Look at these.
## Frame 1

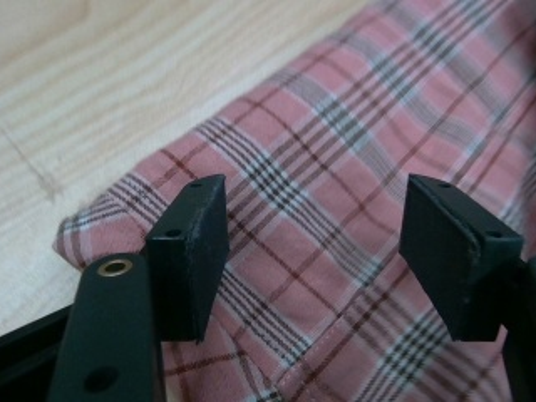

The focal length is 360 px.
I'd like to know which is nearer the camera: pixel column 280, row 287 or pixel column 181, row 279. pixel column 181, row 279
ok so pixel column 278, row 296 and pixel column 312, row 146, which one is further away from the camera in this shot pixel column 312, row 146
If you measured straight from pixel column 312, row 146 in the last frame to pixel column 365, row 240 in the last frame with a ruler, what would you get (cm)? about 3.8 centimetres
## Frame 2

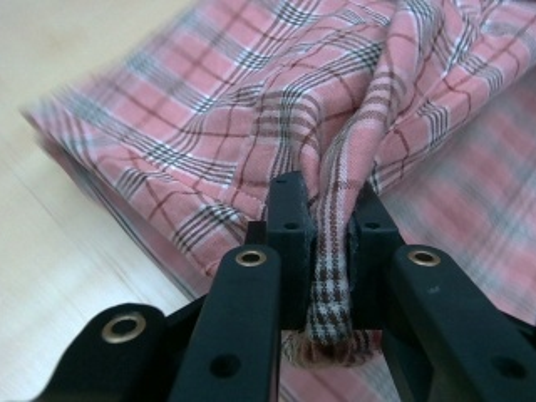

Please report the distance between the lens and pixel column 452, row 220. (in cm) about 17.0 centimetres
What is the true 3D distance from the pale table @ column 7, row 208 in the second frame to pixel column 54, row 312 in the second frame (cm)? about 7.0 centimetres
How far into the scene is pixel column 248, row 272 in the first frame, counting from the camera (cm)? about 10.3 centimetres
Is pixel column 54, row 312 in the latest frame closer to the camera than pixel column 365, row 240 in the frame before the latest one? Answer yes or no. no
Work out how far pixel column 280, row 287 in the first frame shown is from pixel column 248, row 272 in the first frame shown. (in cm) about 1.0 centimetres
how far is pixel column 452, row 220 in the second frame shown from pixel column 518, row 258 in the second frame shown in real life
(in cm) about 3.3 centimetres
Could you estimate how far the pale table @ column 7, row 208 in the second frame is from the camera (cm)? about 20.2 centimetres
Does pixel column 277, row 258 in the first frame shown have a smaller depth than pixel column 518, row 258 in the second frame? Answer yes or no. yes
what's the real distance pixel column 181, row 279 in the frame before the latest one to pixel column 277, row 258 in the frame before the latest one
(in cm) about 3.8 centimetres
